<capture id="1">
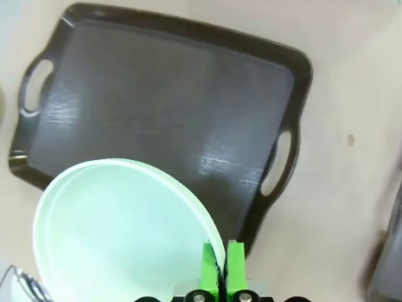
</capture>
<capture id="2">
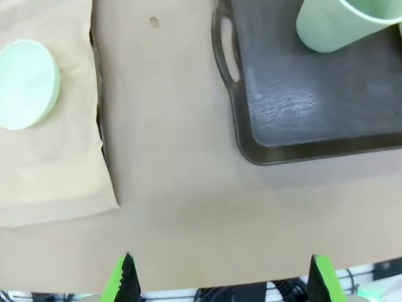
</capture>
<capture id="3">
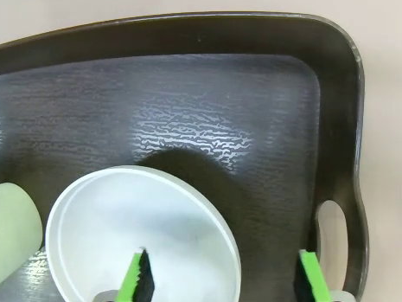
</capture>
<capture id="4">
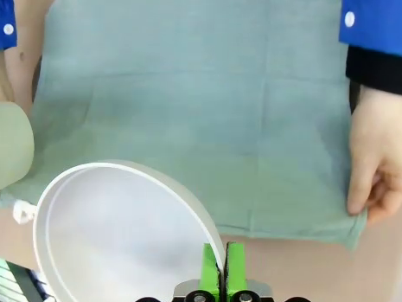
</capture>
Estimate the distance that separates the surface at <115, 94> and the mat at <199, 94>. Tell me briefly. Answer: It comes to 111mm.
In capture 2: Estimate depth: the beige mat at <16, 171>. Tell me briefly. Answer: Its depth is about 402mm.
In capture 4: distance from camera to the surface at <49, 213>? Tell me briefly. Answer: 176mm, roughly.
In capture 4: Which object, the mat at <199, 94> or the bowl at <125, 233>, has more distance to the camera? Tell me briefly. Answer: It would be the mat.
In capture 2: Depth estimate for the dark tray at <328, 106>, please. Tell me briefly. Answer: It's about 366mm away.
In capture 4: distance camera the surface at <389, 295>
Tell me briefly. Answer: 342mm from the camera.
